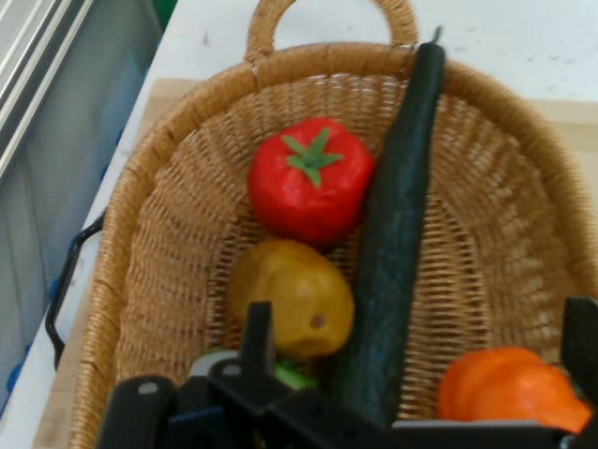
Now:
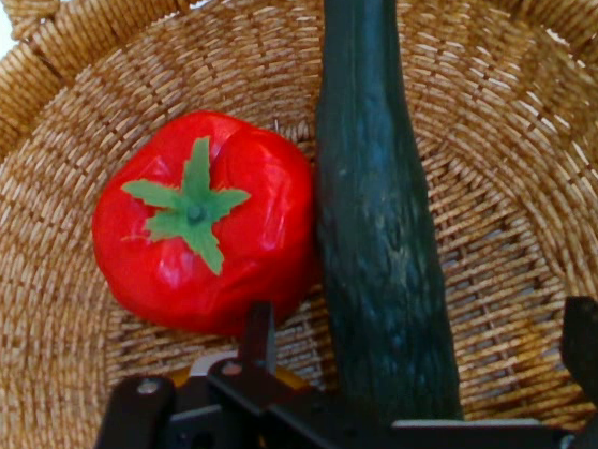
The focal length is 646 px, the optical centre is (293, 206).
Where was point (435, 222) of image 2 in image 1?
[426, 226]
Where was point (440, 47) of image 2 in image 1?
[455, 138]
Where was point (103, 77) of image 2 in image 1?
[273, 95]
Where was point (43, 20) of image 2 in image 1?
[261, 55]
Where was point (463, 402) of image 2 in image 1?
[414, 321]
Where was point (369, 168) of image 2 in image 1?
[406, 161]
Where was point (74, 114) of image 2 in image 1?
[250, 109]
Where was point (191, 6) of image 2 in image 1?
[333, 75]
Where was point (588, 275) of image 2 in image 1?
[498, 273]
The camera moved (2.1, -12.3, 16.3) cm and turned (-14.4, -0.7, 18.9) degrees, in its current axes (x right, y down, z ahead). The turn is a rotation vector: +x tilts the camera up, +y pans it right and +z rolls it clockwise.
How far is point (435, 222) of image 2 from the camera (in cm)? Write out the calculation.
In image 1: (426, 226)
Lens distortion: small
With the camera's turn undone = (426, 226) rotated by (14.4, 0.7, -18.9) degrees = (411, 16)
Shift in y = 16 - 222 = -206 px
Pixels from centre = 16 - 206 = -190 px
Depth = (focal length * move down - pixels from centre * move ahead) / shift = (646 * (-12.3) - (-190) * 16.3) / (-206) = (-7945.8 - (-3097)) / (-206) = -4848.8 / (-206) = 23.5 cm
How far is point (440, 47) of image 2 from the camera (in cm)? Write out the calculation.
In image 1: (455, 138)
Lens distortion: small
With the camera's turn undone = (455, 138) rotated by (14.4, 0.7, -18.9) degrees = (414, -87)
Shift in y = -87 - 47 = -134 px
Pixels from centre = -87 - 206 = -293 px
Depth = (focal length * move down - pixels from centre * move ahead) / shift = (646 * (-12.3) - (-293) * 16.3) / (-134) = (-7945.8 - (-4775.9)) / (-134) = -3169.9 / (-134) = 23.7 cm
